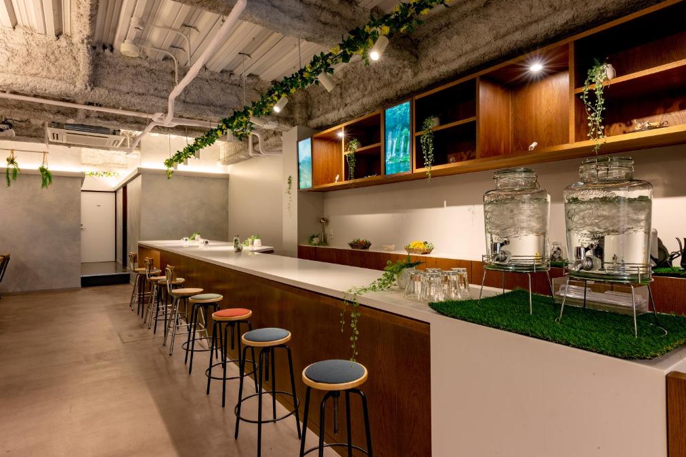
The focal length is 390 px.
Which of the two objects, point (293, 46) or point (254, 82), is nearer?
point (293, 46)

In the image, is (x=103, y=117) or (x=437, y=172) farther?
(x=103, y=117)

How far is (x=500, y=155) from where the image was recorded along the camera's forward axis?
3.39 metres

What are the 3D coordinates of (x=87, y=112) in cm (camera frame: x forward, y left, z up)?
(578, 379, 172)

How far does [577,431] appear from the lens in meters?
1.08

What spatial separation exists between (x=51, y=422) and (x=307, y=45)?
13.6ft

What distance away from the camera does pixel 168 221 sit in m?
9.18

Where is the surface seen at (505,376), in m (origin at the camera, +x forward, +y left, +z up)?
(1.27, -0.53, -0.48)

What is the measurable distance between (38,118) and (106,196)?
707 cm

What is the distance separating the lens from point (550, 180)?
3560 mm

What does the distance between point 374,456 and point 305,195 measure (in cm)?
470

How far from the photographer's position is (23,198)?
26.6ft

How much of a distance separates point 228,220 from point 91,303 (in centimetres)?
385

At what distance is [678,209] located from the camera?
2853 mm

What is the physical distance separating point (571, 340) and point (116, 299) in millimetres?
7881

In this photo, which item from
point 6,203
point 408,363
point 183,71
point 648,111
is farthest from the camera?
point 6,203

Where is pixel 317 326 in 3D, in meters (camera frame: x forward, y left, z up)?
(2.41, 0.16, -0.61)

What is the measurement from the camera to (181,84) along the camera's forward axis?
4189mm

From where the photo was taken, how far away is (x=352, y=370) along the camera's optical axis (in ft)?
5.47

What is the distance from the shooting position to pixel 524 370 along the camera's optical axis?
122 centimetres

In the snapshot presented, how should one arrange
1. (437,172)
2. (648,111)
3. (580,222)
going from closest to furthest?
(580,222) → (648,111) → (437,172)

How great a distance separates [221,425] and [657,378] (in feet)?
8.16

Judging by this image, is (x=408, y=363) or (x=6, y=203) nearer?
(x=408, y=363)
